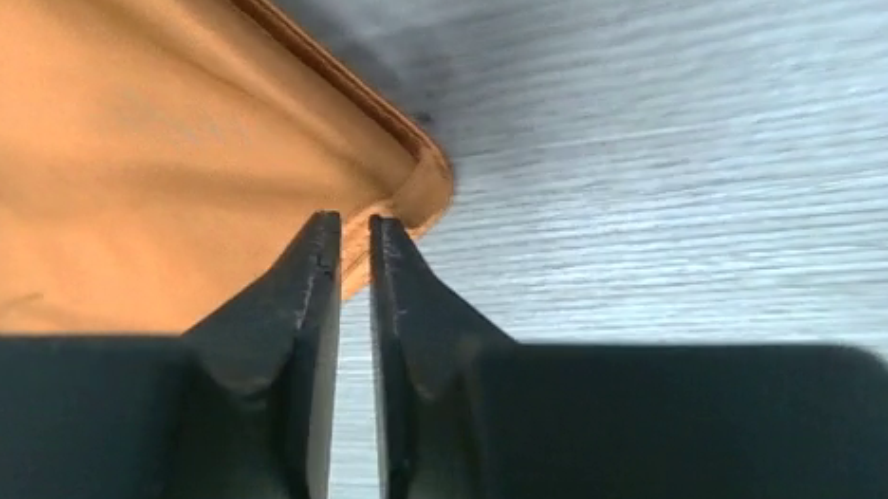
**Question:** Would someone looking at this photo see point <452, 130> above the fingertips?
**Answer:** Yes.

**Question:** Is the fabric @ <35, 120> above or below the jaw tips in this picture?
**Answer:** The fabric @ <35, 120> appears above the jaw tips in the picture.

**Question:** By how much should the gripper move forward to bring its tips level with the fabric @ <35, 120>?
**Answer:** About 5.2 centimetres along the axis.

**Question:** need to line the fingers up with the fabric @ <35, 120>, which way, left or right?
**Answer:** left

